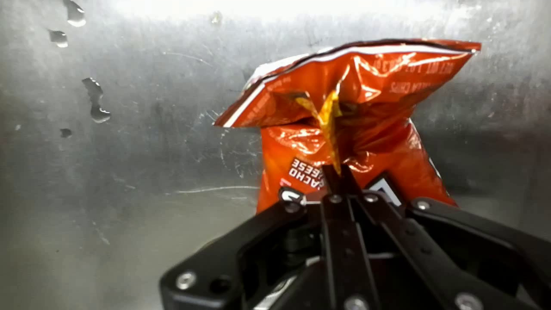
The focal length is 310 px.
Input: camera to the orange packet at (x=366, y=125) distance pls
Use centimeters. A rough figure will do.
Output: 15 centimeters
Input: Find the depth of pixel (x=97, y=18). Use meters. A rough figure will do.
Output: 0.21 meters
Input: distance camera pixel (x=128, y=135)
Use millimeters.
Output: 238 millimeters
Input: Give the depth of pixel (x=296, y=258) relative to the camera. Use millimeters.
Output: 118 millimeters
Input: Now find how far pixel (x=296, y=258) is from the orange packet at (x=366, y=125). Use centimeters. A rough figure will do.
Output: 7 centimeters
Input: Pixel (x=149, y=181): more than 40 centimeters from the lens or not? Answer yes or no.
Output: No
